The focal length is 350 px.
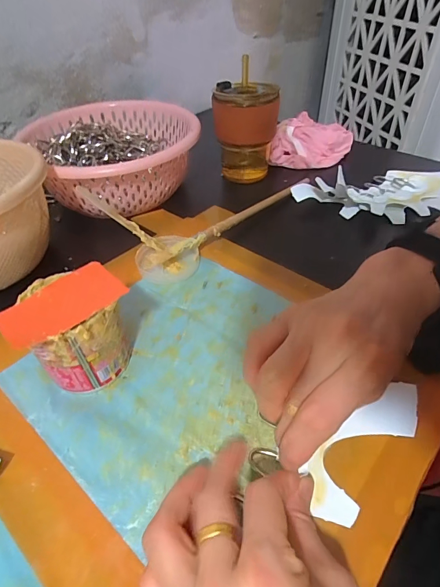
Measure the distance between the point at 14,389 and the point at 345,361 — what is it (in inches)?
9.78

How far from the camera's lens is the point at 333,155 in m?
0.524

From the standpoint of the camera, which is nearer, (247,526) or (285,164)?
(247,526)

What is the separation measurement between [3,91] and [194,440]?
0.500m

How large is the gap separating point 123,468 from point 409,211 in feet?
1.328

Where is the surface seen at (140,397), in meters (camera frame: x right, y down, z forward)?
(-0.060, 0.080, 0.271)

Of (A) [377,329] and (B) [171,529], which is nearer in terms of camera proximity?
(B) [171,529]

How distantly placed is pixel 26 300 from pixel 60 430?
0.315ft

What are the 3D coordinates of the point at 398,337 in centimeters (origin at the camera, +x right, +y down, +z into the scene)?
(10.3, 2.6, 20.5)

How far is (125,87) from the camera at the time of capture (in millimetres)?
583

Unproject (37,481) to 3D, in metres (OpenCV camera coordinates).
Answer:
(-0.120, 0.123, 0.232)

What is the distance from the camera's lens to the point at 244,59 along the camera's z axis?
41.6 centimetres

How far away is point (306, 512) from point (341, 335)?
0.102 metres

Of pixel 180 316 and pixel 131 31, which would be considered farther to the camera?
pixel 131 31

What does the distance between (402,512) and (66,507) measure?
0.206m

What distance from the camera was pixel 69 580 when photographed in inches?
7.60

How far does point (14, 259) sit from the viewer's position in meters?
0.338

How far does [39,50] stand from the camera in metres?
0.473

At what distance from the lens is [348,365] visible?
189 millimetres

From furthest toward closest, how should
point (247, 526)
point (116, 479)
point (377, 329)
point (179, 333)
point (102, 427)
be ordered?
point (179, 333) → point (102, 427) → point (116, 479) → point (377, 329) → point (247, 526)

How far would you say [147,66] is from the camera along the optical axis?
0.596m

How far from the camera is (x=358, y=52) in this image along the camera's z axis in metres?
0.717

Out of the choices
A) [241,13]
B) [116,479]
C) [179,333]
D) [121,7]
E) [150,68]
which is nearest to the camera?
[116,479]
